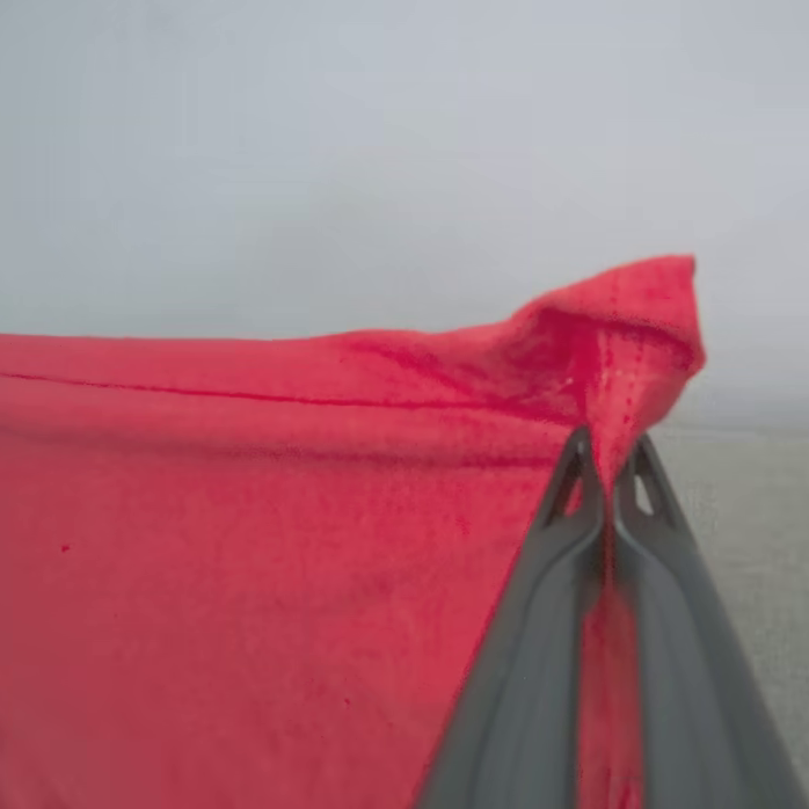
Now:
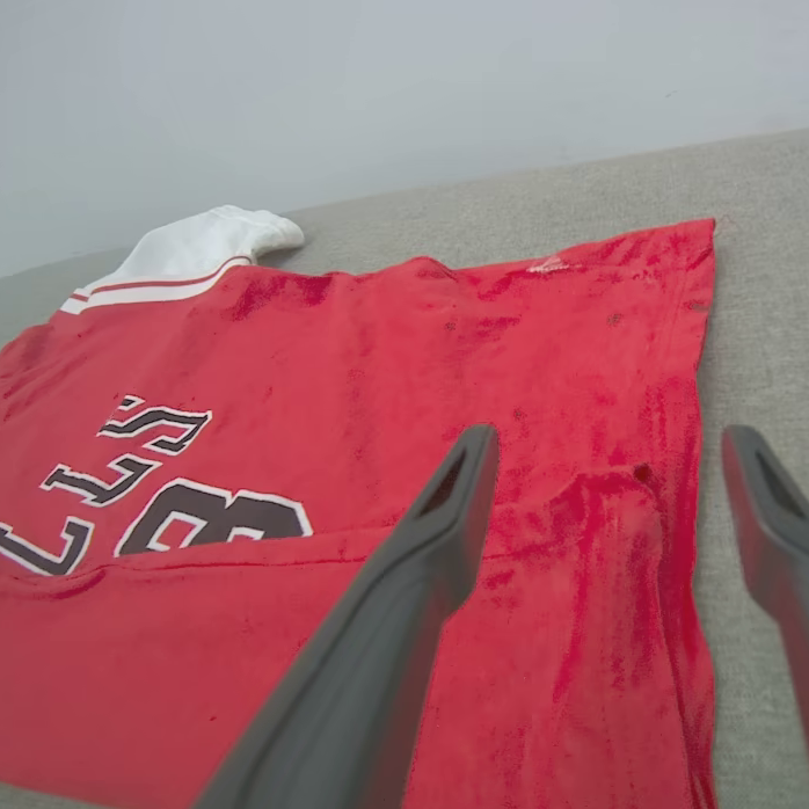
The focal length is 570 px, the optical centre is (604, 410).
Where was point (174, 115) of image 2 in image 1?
[181, 258]
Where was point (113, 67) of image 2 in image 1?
[120, 208]
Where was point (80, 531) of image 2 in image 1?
out of view
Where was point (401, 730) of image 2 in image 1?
on the gripper
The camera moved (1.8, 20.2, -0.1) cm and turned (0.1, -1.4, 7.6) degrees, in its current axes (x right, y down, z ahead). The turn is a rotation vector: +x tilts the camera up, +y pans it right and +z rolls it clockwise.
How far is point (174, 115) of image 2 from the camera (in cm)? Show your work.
Match in image 1: (181, 258)
Lens distortion: too large to triangulate
Estimated depth ≈ 54.6 cm
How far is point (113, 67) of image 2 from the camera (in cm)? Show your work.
Match in image 1: (120, 208)
Lens distortion: too large to triangulate
Estimated depth ≈ 51.6 cm
